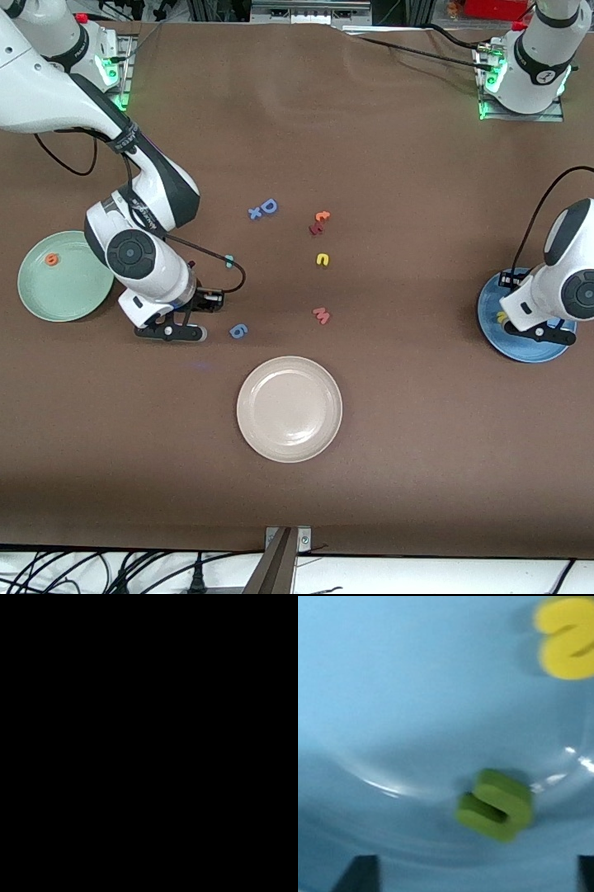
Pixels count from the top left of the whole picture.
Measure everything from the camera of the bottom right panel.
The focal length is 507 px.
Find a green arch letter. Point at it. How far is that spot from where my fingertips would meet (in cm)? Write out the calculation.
Where the fingertips would meet: at (477, 878), depth ≈ 16.4 cm
Green arch letter: at (495, 806), depth ≈ 17.4 cm
Ahead = object depth − fingertip depth = 17.4 − 16.4 = 1.0 cm
Right of the fingertips ≈ 0.6 cm
Down from the fingertips ≈ -2.1 cm
Straight-line distance = √(ahead² + right² + down²) = √(1.0² + 0.6² + (-2.1)²) = 2.4 cm
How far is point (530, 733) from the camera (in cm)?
16.3
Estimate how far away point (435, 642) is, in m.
0.151
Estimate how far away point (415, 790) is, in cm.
17.8
